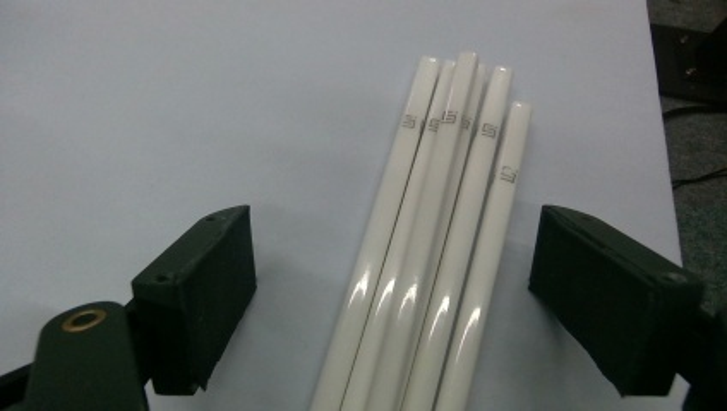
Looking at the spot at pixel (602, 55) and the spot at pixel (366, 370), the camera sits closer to the spot at pixel (366, 370).
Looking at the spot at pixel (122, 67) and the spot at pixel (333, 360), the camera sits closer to the spot at pixel (333, 360).
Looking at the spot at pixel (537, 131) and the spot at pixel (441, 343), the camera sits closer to the spot at pixel (441, 343).
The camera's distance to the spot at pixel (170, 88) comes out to fourteen centimetres.
